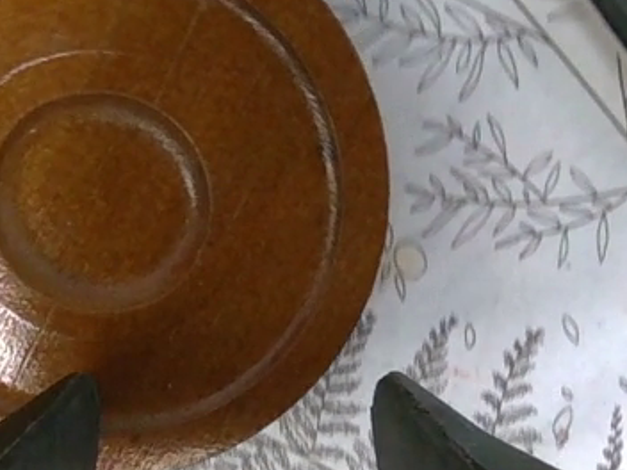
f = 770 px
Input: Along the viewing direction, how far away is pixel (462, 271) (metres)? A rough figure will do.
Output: about 0.16 m
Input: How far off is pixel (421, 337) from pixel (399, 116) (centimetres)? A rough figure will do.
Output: about 5 cm
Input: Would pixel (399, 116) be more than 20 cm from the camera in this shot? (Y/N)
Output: N
